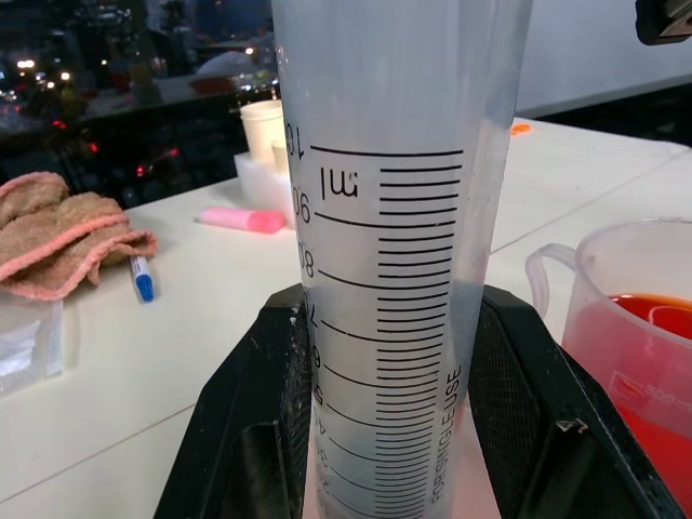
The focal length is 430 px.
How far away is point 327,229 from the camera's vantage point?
68 mm

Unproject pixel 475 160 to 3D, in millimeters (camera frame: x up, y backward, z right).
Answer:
(14, -62, 19)

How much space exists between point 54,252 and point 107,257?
0.047 m

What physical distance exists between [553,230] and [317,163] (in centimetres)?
40.9

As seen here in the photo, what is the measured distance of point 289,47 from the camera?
0.063 meters

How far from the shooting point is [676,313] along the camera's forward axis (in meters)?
0.188

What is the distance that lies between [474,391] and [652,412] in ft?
0.344

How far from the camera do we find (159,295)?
1.231ft

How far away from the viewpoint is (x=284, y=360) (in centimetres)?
6.7

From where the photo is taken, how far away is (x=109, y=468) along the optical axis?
22.9 cm

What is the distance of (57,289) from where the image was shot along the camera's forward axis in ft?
1.199

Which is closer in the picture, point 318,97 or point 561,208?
point 318,97

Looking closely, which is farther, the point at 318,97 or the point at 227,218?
the point at 227,218

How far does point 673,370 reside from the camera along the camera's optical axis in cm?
13.6

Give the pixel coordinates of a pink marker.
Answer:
(243, 220)

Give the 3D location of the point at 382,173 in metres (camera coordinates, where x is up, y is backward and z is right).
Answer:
(0.012, -0.061, 0.005)

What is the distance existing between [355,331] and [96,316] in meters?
0.355

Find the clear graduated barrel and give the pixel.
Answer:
(389, 216)

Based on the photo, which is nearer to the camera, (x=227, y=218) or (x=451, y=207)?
(x=451, y=207)
